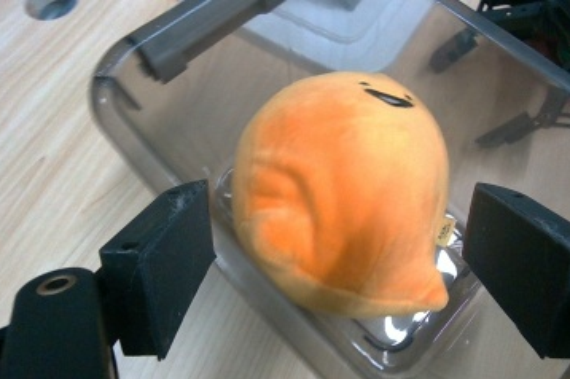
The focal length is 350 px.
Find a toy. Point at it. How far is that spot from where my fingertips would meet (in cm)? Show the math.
Where the fingertips would meet: pixel (336, 214), depth ≈ 11.4 cm
Toy: pixel (344, 183), depth ≈ 15.2 cm
Forward = object depth − fingertip depth = 15.2 − 11.4 = 3.8 cm
Right of the fingertips ≈ 0.7 cm
Down from the fingertips ≈ -1.1 cm
Total distance = √(forward² + right² + down²) = √(3.8² + 0.7² + (-1.1)²) = 4.0 cm
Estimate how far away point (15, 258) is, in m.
0.25
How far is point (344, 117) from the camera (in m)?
0.16
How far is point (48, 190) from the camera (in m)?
0.27
